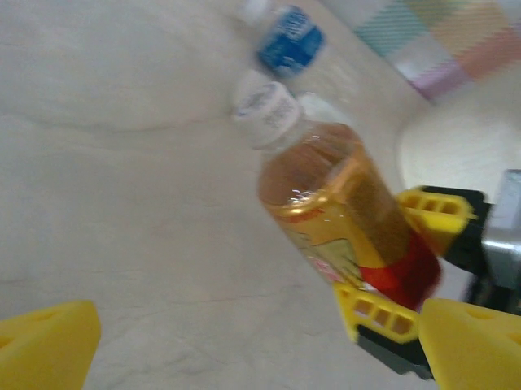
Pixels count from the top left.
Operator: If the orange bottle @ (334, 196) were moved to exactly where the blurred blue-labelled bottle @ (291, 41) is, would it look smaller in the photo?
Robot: yes
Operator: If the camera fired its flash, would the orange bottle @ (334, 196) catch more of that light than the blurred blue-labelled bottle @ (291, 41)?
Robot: yes
